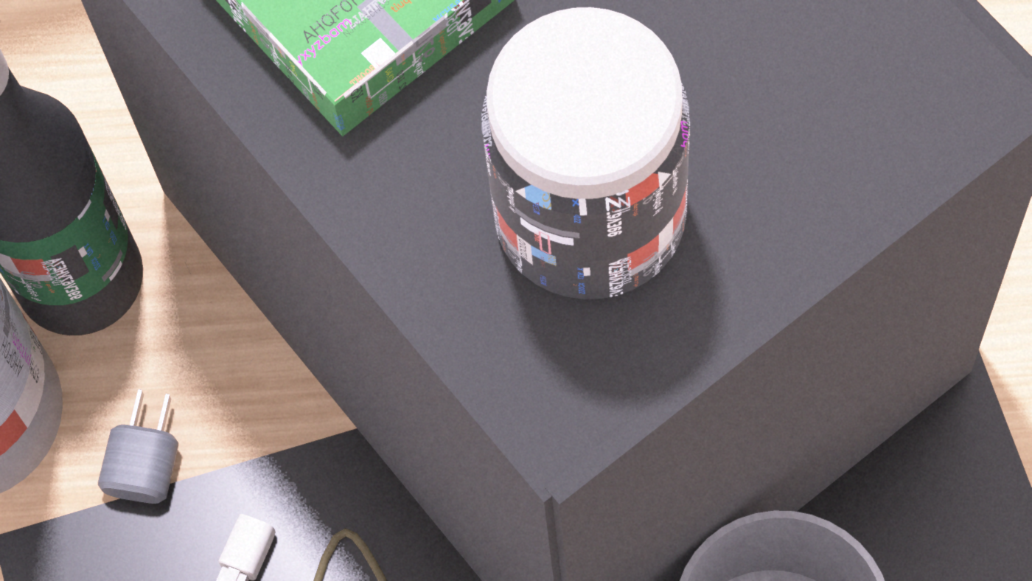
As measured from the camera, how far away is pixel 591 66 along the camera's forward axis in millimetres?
851

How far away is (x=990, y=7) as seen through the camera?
127.4cm

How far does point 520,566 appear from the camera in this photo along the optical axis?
3.457 feet

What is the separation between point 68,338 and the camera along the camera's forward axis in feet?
4.054

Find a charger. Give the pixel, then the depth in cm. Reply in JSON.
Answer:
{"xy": [139, 458], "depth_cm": 119.2}

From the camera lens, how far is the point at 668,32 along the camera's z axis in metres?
0.967

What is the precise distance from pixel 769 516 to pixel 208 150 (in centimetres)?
27.2

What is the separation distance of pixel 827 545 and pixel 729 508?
5.4 centimetres

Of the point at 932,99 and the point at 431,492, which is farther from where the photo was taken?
the point at 431,492

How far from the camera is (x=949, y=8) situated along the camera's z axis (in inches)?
37.99

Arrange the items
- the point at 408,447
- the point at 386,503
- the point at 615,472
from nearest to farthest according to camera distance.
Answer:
1. the point at 615,472
2. the point at 408,447
3. the point at 386,503

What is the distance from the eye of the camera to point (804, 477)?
1.144 m

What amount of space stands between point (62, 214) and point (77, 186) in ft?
0.046

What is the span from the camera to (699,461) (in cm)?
99.3

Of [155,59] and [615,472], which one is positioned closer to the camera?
[615,472]

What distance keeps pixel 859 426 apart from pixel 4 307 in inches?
14.17

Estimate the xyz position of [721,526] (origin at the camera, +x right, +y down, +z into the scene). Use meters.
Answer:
(0.084, 0.097, 1.109)

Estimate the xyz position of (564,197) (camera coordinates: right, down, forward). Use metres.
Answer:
(0.015, -0.029, 0.853)
